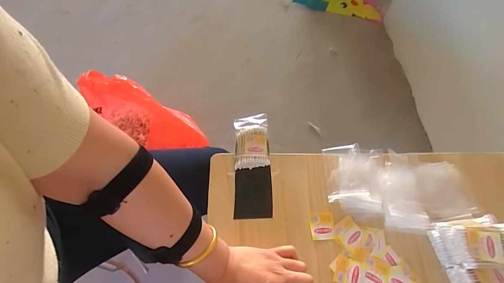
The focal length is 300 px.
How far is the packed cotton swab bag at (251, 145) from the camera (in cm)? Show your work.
Endpoints: (248, 116), (251, 169)
Real size ≈ 9.7 cm
Size in the image = √((251 - 248)² + (169 - 116)²) = 53 px
Distance = focal length · real size / size in the image = 300 · 9.7 / 53 = 54.9 cm
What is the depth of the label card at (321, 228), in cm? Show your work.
Endpoints: (321, 212), (321, 240)
Real size ≈ 4.5 cm
Size in the image = 240 - 212 = 28 px
Distance = focal length · real size / size in the image = 300 · 4.5 / 28 = 48.2 cm
